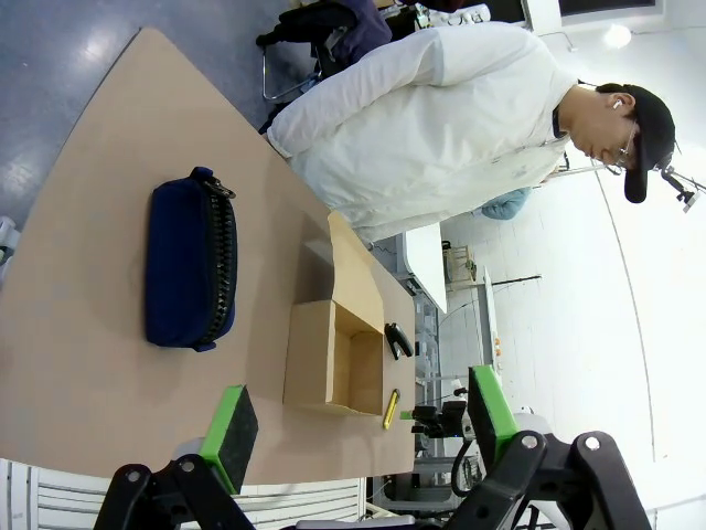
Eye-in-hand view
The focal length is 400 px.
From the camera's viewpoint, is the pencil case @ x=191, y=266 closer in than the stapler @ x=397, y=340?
yes
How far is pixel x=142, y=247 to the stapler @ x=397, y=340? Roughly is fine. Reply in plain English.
Pixel x=142, y=247 and the stapler @ x=397, y=340 sit about 0.8m from each other.
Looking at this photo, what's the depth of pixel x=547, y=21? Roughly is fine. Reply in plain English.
Pixel x=547, y=21 is at a depth of 3.7m.
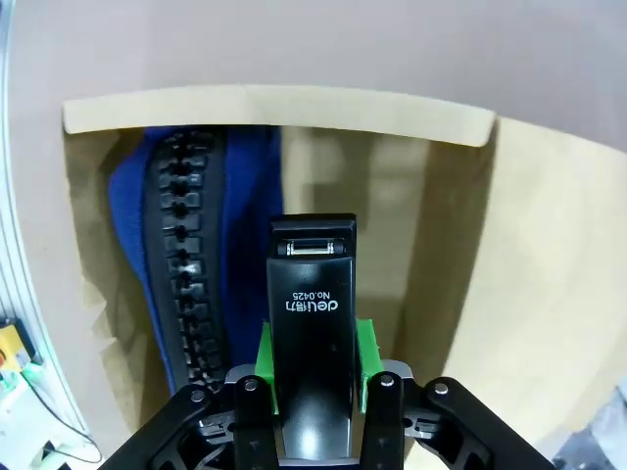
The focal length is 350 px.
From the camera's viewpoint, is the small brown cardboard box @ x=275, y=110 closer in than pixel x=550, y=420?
yes
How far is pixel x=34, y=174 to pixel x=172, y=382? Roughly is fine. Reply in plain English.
Pixel x=34, y=174 and pixel x=172, y=382 sit about 0.2m from each other.
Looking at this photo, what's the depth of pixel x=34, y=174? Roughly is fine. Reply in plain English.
Pixel x=34, y=174 is at a depth of 0.2m.
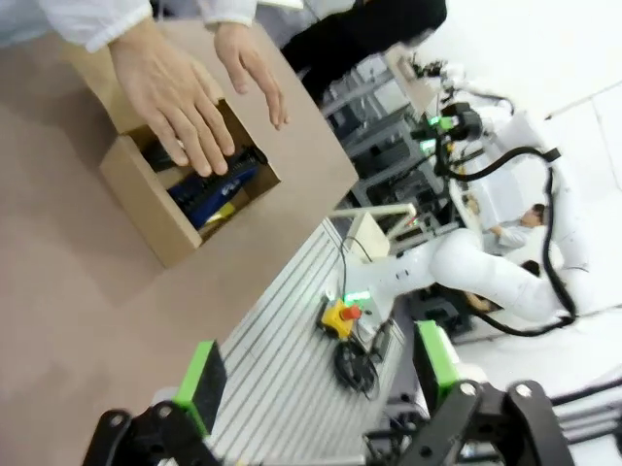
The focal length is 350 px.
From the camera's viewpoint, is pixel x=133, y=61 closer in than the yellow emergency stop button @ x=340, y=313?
yes
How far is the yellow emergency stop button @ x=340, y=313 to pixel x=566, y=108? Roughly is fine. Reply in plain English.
The yellow emergency stop button @ x=340, y=313 and pixel x=566, y=108 sit about 4.0m from each other.
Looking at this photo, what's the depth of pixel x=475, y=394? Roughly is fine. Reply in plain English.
Pixel x=475, y=394 is at a depth of 0.1m.
